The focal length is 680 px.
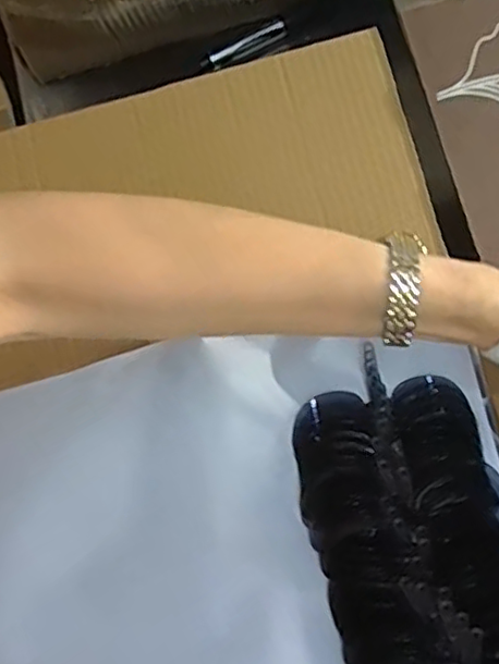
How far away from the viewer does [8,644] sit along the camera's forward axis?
39.2 cm

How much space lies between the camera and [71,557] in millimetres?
392

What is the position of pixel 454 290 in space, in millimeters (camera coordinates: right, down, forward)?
(92, -18, 293)

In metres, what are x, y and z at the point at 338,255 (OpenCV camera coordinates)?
(0.040, -0.033, 0.295)

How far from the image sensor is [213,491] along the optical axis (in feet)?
1.273

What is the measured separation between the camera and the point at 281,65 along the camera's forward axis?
1.458 feet

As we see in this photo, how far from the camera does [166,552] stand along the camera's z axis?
1.251 ft

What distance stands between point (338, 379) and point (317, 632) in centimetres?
14.2

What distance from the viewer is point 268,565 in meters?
0.376

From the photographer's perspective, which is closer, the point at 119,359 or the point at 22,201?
the point at 22,201

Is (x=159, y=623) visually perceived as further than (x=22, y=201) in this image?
Yes

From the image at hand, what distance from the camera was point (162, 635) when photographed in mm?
369

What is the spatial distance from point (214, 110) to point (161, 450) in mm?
221

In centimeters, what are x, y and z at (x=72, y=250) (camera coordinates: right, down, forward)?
(-6.7, -3.1, 27.9)

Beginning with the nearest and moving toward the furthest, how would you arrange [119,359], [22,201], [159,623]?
[22,201] < [159,623] < [119,359]

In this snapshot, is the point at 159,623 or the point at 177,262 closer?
the point at 177,262

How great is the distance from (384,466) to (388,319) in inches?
3.71

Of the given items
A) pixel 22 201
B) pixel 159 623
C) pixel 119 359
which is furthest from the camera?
pixel 119 359

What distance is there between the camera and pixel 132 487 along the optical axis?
1.290ft

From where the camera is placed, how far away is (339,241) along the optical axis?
304 mm

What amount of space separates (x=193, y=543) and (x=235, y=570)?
28 mm

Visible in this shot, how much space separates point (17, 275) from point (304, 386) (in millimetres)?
182

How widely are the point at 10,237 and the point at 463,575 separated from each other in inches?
10.93
